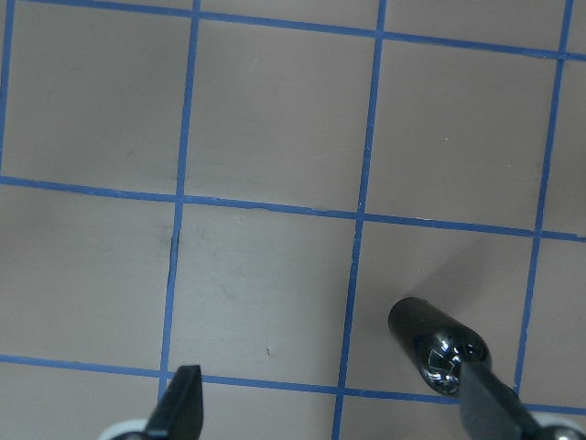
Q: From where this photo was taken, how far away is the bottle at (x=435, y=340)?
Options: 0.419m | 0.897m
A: 0.419m
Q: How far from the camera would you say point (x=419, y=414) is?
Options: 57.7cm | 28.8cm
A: 57.7cm
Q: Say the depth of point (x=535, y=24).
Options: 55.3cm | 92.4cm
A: 55.3cm
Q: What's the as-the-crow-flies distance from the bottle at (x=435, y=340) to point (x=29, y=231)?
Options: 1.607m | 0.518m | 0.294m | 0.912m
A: 0.518m
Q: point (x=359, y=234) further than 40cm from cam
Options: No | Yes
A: Yes
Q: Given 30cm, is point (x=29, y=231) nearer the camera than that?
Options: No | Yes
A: No
